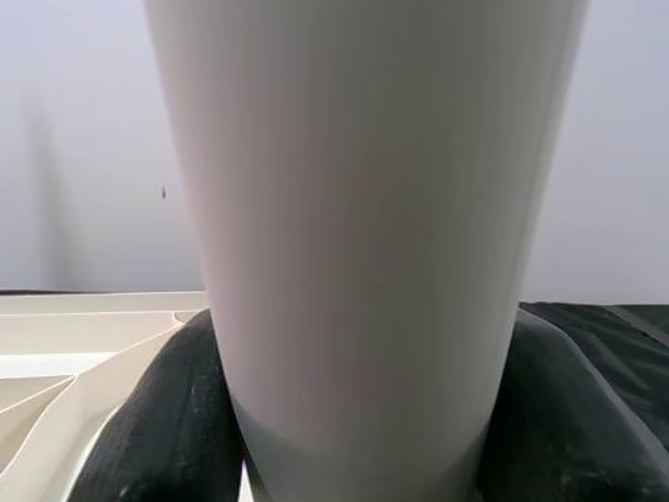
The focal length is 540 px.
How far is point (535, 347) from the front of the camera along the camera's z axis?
0.068m

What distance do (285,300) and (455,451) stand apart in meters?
0.028

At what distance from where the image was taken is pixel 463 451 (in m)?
0.064

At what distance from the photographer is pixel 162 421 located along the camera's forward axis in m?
0.057

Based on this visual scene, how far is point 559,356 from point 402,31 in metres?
0.043

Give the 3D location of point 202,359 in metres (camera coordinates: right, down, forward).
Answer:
(-0.016, 0.013, 0.065)

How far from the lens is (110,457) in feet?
0.182

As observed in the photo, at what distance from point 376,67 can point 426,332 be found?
2.5 cm

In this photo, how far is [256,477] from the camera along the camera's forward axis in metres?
0.070

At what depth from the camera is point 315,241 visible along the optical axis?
0.169 ft

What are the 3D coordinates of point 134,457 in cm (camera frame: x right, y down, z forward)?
(-2.1, 2.2, 5.5)

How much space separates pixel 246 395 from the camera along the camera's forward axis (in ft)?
0.203

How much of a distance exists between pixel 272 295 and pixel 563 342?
4.0cm

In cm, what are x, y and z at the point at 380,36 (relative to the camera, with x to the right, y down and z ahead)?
(0.4, -1.9, 4.9)

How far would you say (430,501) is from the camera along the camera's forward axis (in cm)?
6.5

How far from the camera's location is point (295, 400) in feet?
0.188

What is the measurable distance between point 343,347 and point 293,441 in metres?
0.015

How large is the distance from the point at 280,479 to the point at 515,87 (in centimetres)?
5.2
